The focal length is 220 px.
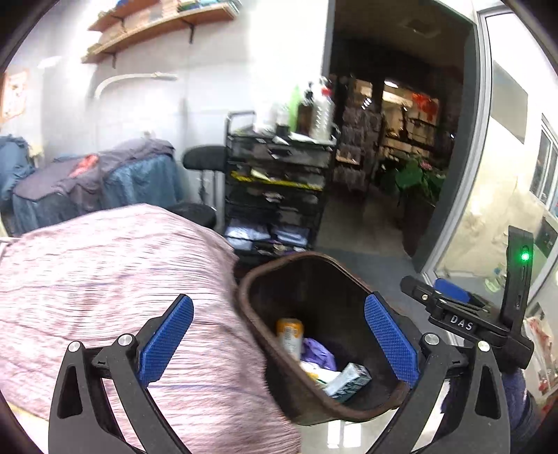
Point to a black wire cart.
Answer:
(279, 188)

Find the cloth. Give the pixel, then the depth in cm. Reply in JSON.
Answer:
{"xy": [105, 279], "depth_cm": 22.5}

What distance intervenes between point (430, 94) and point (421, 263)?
11.701 ft

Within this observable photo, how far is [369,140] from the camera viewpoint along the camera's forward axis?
2.375 meters

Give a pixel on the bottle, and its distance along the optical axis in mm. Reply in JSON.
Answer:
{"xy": [288, 335], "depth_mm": 450}

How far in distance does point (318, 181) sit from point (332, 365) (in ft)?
1.762

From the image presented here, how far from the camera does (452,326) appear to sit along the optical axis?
0.387ft

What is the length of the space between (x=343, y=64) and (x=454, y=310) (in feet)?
10.929

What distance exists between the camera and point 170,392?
0.130m

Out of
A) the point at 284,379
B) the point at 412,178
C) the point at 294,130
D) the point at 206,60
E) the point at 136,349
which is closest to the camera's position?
the point at 136,349

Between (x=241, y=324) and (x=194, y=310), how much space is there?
0.211ft

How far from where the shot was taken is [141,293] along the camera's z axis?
0.706 ft

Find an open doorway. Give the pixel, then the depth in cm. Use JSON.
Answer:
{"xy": [393, 140], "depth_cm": 337.0}

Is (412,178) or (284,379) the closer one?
(284,379)

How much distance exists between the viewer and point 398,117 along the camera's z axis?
123.99 inches

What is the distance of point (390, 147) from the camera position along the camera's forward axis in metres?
3.404

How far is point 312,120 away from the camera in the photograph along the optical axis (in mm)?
606

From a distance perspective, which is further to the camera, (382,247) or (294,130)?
(382,247)

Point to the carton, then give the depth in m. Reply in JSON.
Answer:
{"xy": [349, 380], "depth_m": 0.340}

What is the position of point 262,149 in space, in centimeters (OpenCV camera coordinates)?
(-5.3, -25.8, 61.7)

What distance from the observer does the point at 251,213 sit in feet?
2.496

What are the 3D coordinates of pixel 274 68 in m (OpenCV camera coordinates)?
(-0.025, -0.824, 0.836)
